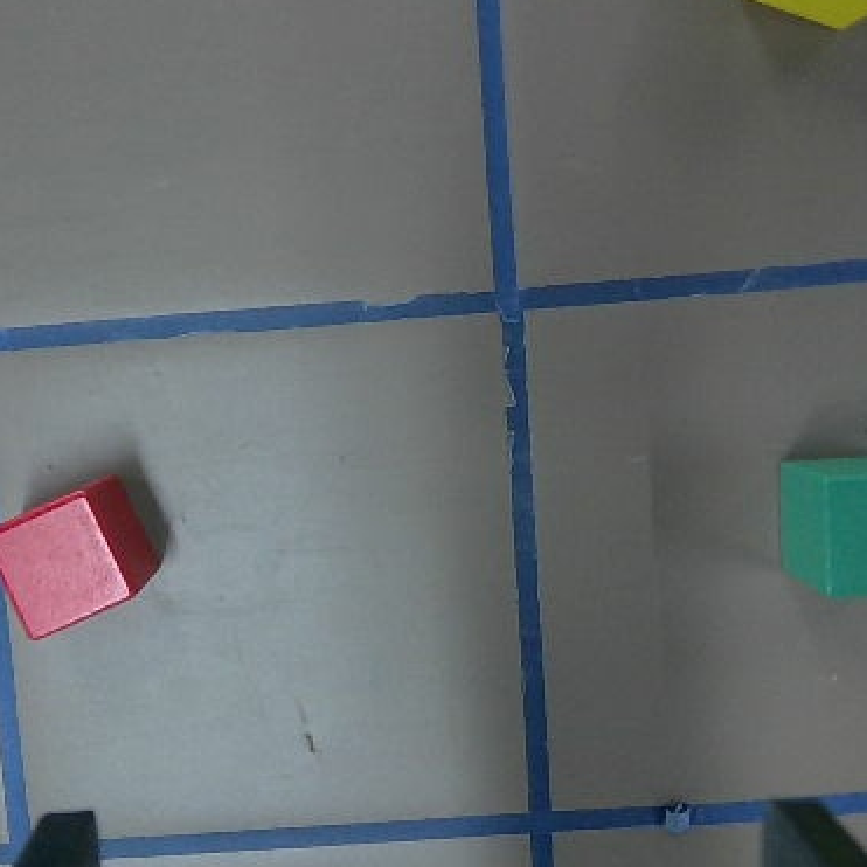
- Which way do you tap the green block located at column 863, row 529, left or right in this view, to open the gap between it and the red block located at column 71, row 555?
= right
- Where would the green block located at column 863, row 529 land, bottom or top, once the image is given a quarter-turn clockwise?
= bottom
